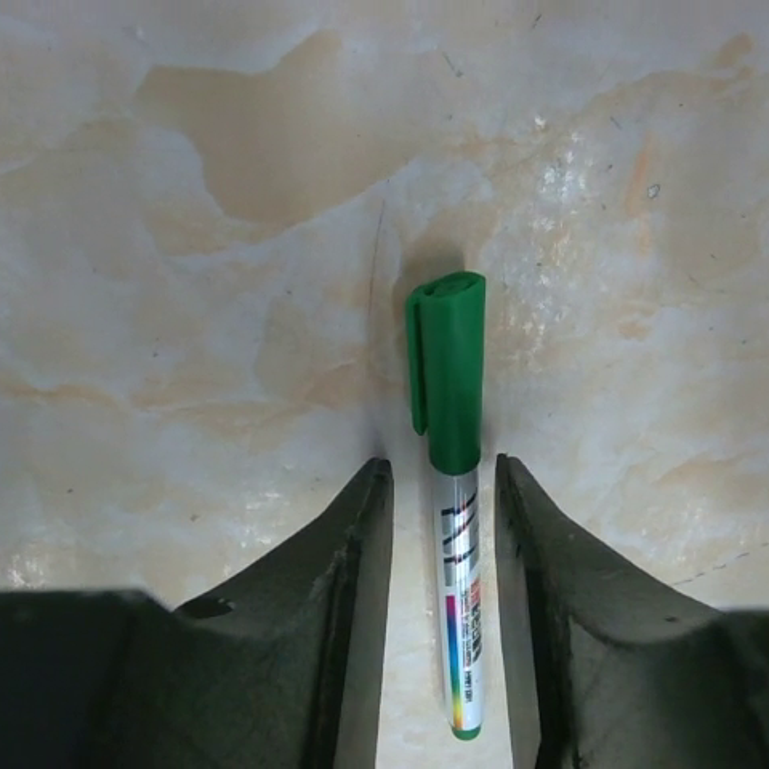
The arm's lateral step to align the jaws with the green cap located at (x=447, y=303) is 1 millimetre right.
